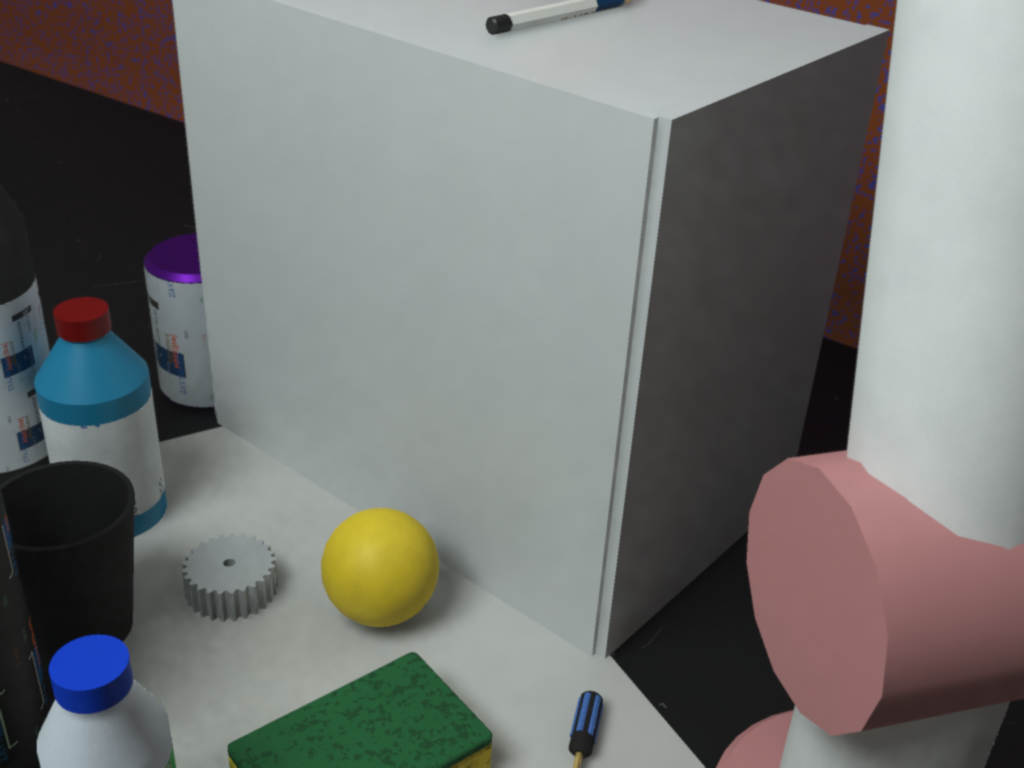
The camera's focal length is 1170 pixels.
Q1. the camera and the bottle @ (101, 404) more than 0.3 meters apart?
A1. yes

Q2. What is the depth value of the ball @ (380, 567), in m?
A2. approx. 0.633 meters

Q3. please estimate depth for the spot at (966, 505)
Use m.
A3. approx. 0.403 meters

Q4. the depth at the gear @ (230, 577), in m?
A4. approx. 0.670 meters

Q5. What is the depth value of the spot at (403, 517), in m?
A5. approx. 0.657 meters

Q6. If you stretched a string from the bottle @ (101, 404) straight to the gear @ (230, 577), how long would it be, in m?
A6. approx. 0.124 meters

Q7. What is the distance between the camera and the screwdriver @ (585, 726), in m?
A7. approx. 0.600 meters

